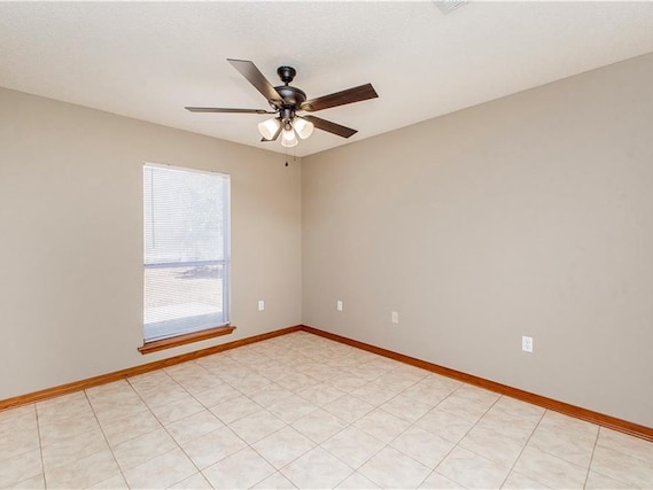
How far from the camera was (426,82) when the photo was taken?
2.58 m

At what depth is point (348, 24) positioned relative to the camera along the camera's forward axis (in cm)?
188

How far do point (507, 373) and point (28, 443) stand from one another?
140 inches

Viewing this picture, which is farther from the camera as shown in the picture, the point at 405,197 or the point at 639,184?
the point at 405,197

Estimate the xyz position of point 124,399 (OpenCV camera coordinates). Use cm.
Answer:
(-167, 128, 282)

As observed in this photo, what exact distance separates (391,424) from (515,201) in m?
2.02

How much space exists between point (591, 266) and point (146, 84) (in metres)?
3.59

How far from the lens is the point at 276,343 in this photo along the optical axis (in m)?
4.27

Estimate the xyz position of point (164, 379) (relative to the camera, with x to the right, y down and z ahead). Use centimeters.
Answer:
(-154, 128, 324)

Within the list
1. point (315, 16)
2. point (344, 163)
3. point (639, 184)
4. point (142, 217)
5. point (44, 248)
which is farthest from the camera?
point (344, 163)

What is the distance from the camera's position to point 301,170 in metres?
4.85

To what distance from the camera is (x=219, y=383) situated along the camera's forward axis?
123 inches

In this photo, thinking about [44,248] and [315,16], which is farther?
[44,248]

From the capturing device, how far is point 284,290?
469cm

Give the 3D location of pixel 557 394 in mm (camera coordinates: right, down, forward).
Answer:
(1774, 1146, 2582)

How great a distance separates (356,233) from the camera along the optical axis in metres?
4.13

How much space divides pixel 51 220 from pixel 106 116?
42.0 inches

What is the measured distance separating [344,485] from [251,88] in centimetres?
274

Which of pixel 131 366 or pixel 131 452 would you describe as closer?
pixel 131 452

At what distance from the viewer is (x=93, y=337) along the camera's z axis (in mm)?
3101

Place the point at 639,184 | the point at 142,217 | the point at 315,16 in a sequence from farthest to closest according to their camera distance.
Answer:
1. the point at 142,217
2. the point at 639,184
3. the point at 315,16

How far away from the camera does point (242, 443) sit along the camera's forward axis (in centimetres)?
222

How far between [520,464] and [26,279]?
3805mm
